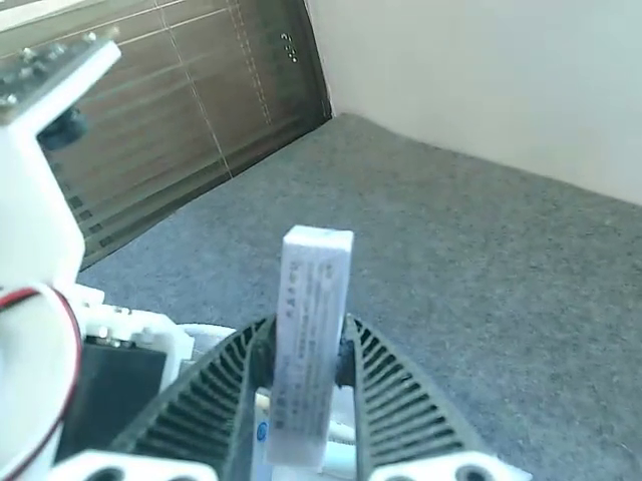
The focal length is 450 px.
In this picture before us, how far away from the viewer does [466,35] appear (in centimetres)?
45.9

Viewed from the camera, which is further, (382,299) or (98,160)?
(98,160)

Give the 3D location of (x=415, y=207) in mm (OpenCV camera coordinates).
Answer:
(90, -35, 484)

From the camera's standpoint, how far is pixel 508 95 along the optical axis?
46.0 cm

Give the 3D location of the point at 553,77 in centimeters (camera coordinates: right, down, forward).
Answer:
(20.3, -14.9, 41.5)

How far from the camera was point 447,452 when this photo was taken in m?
0.081

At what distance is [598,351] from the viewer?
317 millimetres

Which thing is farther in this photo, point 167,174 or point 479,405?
point 167,174

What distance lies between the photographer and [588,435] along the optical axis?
0.280 m

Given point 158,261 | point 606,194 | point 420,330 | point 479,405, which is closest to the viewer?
point 479,405

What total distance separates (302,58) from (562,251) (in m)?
0.473

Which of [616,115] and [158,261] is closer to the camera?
[616,115]

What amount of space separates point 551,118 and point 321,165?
27.8 centimetres

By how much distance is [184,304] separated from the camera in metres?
0.457

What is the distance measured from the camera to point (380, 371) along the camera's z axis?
10.3 centimetres

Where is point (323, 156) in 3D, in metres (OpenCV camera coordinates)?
(-0.011, -0.115, 0.618)

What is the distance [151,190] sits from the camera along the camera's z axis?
66.2cm

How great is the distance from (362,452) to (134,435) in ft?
0.134

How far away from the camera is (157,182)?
66.3 cm

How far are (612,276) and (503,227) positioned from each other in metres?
0.100

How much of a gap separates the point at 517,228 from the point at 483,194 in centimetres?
6.3

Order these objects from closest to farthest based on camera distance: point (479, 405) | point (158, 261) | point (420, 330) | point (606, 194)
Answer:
1. point (479, 405)
2. point (420, 330)
3. point (606, 194)
4. point (158, 261)

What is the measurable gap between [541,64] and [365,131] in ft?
0.881
